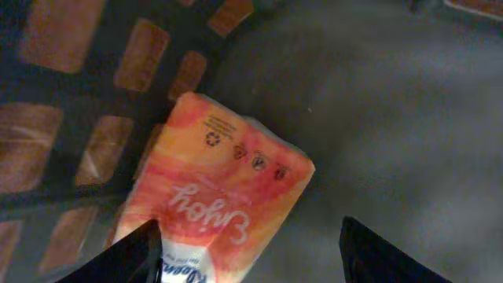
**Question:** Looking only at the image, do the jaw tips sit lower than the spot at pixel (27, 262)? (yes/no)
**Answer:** No

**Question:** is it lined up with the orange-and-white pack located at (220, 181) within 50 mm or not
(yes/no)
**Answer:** Yes

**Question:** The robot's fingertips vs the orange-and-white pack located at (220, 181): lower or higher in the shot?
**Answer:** Lower

